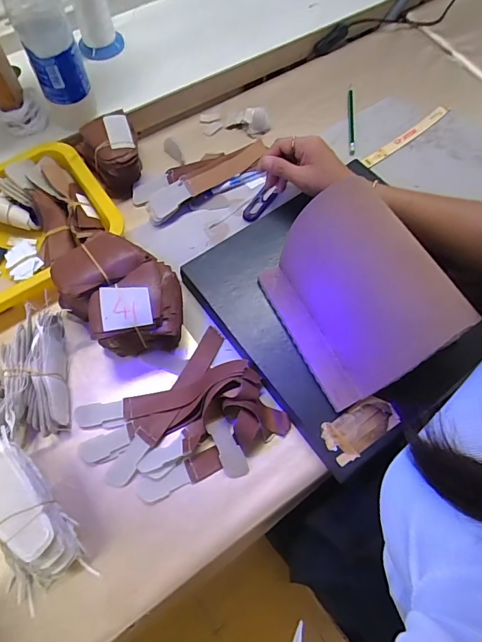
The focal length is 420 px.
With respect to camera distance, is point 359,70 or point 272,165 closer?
point 272,165

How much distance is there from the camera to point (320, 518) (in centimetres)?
47.1

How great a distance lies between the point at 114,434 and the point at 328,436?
22.9cm

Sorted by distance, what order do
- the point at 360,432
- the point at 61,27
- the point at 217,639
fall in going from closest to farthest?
the point at 360,432 → the point at 61,27 → the point at 217,639

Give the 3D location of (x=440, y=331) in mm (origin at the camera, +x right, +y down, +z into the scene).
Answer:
(169, 9, 356)

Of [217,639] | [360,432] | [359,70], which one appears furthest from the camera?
[217,639]

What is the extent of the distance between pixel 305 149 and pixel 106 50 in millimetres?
386

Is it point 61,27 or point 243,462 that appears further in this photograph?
point 61,27

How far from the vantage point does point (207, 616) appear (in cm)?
101.0

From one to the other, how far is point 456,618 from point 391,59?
2.619ft

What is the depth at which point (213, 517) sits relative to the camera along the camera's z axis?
43.0 cm

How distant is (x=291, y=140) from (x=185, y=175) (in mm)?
152

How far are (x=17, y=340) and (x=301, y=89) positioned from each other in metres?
0.561

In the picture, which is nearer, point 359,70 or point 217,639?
point 359,70

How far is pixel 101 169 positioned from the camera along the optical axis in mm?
550

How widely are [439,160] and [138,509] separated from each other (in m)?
0.614

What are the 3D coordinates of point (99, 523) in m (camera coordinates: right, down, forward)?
(-0.143, 0.205, 0.426)

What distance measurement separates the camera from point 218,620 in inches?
39.76

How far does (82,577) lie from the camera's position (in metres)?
0.409

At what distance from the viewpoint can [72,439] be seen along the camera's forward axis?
458 mm

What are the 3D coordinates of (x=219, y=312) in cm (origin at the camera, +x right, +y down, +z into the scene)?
(-2.5, -1.0, 49.5)

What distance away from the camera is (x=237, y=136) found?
630 mm

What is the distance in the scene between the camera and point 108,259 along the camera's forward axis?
460mm
